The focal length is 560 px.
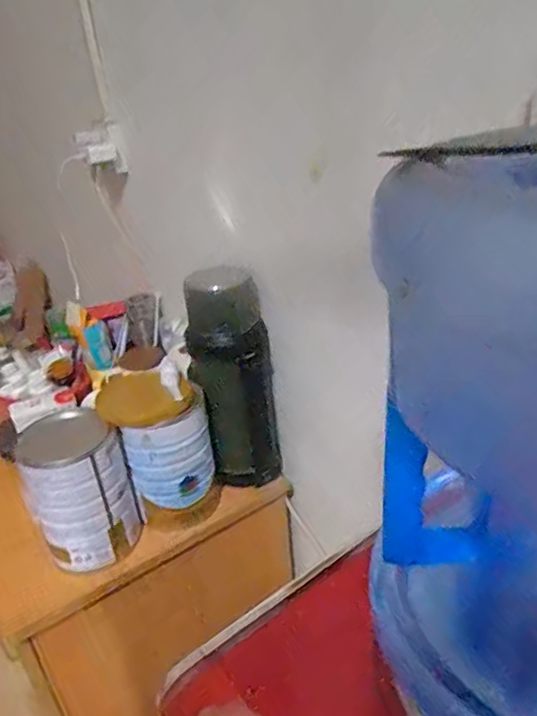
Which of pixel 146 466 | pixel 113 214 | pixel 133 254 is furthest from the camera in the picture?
pixel 133 254

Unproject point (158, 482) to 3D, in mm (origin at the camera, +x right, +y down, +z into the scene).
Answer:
(-152, 172, 771)

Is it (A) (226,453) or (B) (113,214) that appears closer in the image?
(A) (226,453)

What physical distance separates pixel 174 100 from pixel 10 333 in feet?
4.619

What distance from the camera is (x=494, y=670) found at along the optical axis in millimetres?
277

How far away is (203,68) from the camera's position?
3.411 feet

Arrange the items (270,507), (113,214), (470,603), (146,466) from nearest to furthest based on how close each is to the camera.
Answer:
(470,603), (146,466), (270,507), (113,214)

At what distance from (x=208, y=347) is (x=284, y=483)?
0.836 ft

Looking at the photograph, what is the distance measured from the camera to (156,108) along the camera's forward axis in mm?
1084

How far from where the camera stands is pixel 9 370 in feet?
3.702

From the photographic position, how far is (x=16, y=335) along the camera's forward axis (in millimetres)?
2135

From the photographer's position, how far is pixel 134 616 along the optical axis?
2.585ft

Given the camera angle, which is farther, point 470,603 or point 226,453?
point 226,453

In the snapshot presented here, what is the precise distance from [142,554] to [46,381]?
0.461m

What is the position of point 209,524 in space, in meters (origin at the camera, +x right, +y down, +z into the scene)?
(-0.086, 0.244, 0.819)

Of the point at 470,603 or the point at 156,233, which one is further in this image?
the point at 156,233

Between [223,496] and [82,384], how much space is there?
0.398m

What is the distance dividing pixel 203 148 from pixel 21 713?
154.0 centimetres

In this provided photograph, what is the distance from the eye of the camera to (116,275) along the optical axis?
159.7 cm

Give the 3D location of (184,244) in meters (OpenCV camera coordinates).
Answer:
(-0.237, -0.321, 1.574)

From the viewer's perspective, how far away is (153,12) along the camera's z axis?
0.869m

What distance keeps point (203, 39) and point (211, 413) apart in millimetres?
660

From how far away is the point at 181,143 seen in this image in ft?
3.986
